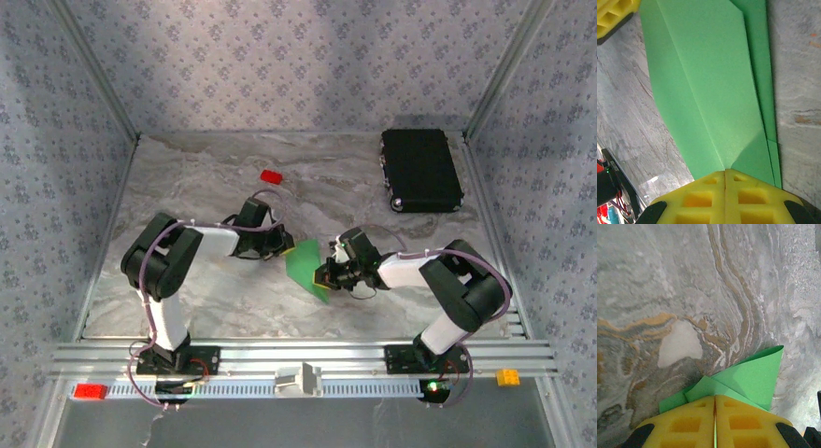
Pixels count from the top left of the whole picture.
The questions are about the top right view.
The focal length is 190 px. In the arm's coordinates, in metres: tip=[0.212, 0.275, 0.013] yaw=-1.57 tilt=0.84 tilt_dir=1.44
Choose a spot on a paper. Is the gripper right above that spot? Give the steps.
Paper: pixel (708, 83)
Spot straight below the gripper: (729, 177)
Gap right in the picture ≈ -0.007 m
Gap up in the picture ≈ 0.048 m
Picture right, in the arm's axes = (cos(yaw), sin(yaw)) = (cos(-1.57), sin(-1.57)) = (0.001, -1.000)
Picture up, in the arm's axes = (-sin(yaw), cos(yaw)) = (1.000, 0.001)
Move = gap right · picture right + gap up · picture up = -0.007 · (0.001, -1.000) + 0.048 · (1.000, 0.001) = (0.048, 0.007) m
New position = tip + move = (0.212, 0.275) + (0.048, 0.007) = (0.260, 0.282) m
Distance to move = √(0.048² + 0.007²) = 0.049 m
Lined up (within 0.02 m)? 0.049 ≥ 0.02, so no
